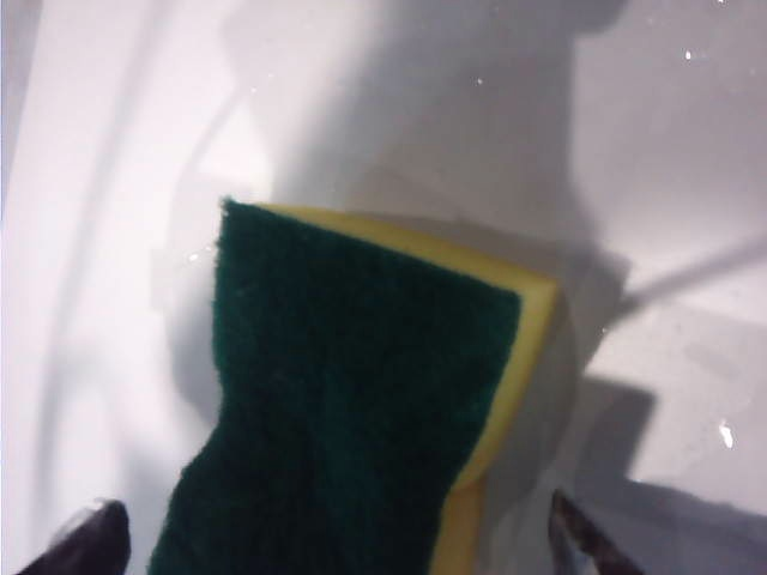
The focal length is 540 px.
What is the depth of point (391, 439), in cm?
10.1
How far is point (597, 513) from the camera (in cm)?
10.4
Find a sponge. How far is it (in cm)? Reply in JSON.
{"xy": [376, 344], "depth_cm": 10.2}
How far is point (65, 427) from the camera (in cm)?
21.9
